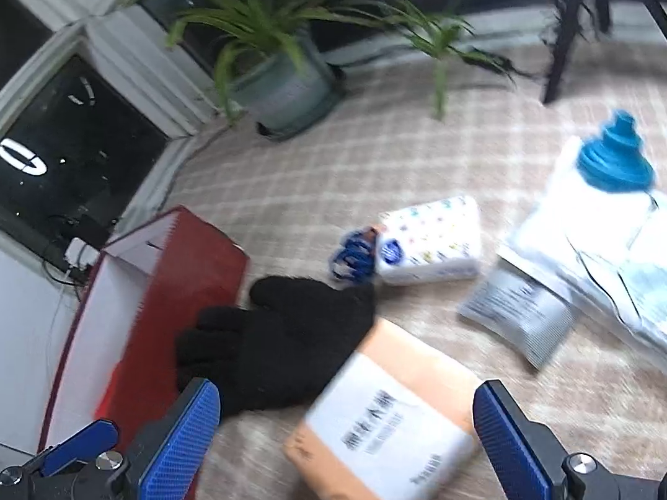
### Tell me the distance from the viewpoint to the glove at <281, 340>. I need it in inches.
12.0 inches

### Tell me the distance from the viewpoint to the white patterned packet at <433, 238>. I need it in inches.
10.2 inches

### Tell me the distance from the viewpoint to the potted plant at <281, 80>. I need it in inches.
16.4 inches

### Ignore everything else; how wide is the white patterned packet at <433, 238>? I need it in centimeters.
7.4 centimeters

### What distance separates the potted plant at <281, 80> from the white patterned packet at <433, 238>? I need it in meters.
0.298 meters

